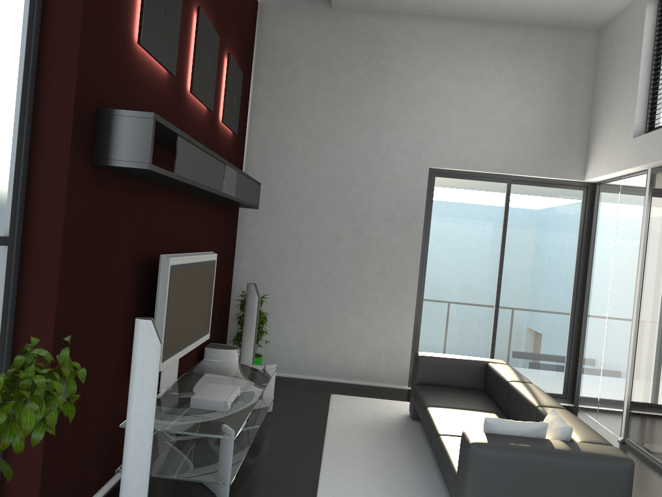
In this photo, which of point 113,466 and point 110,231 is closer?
point 110,231

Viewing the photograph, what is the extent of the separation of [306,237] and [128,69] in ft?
12.6

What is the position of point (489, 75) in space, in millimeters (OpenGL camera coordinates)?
(1899, 2071, -6929)

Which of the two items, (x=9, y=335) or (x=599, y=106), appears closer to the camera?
(x=9, y=335)

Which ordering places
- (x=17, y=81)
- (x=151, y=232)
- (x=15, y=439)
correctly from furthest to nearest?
1. (x=151, y=232)
2. (x=17, y=81)
3. (x=15, y=439)

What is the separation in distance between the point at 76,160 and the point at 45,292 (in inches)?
26.3

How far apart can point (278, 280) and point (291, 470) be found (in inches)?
122

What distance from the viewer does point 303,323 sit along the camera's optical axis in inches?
277

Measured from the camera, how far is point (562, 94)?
6.90 metres

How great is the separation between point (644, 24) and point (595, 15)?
2.74ft

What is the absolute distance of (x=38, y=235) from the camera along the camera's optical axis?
9.24ft

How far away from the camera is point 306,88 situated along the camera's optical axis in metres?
7.01

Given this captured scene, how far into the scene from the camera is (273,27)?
7.02 meters

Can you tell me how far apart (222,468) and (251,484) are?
14.6 inches

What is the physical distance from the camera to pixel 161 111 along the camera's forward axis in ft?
13.2

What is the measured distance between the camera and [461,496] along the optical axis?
3219 mm

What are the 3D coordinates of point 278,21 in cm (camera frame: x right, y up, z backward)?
(-64, 276, -701)

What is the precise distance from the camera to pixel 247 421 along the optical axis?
480 cm

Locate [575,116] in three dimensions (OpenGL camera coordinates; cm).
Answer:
(292, 157, -690)

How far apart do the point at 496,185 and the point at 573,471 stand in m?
4.43

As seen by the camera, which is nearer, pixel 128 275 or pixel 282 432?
pixel 128 275

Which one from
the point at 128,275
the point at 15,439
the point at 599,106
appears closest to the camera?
the point at 15,439

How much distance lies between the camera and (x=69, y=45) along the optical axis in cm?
280
